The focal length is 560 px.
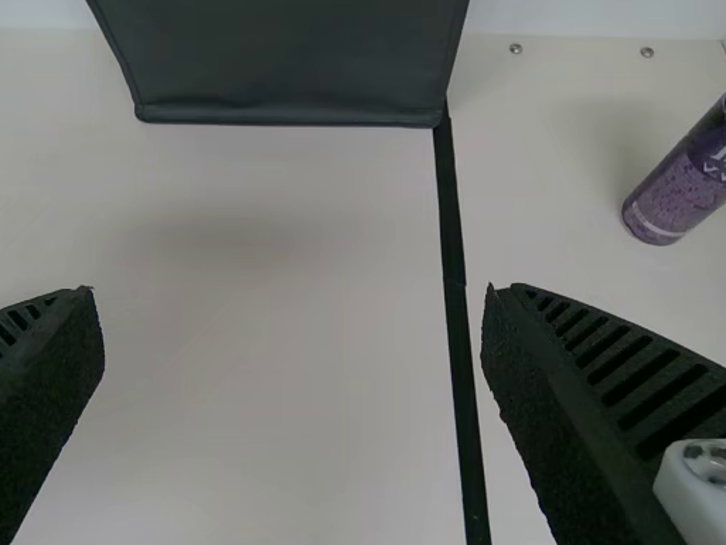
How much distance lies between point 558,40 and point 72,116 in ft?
1.677

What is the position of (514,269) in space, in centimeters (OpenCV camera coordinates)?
(13.0, -0.3, 48.8)

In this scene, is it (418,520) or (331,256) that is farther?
(331,256)

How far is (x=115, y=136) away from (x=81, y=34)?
14.7 centimetres

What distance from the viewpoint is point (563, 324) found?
10.0 cm

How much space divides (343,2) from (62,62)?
12.79 inches

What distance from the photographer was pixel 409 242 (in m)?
0.491

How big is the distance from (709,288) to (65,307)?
531 millimetres

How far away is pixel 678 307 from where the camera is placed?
484 mm

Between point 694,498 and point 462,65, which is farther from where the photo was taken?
point 462,65

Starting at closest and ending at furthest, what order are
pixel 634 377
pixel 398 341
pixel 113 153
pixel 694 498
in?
pixel 694 498 → pixel 634 377 → pixel 398 341 → pixel 113 153

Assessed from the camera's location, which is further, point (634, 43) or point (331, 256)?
point (634, 43)

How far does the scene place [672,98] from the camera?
1.913ft

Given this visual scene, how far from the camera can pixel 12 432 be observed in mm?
79

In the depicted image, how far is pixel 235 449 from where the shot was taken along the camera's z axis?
0.410 metres

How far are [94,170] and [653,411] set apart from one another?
1.722 feet

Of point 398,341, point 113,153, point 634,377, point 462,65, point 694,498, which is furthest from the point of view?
point 462,65

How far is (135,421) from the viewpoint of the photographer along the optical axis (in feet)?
1.354

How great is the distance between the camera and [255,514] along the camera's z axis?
0.393 meters

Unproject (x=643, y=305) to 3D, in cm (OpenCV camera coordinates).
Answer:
(23.7, 2.8, 48.2)

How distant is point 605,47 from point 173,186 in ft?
1.563

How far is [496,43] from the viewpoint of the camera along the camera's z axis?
59.9 cm

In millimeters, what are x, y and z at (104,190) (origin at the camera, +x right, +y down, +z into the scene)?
(-237, -75, 493)
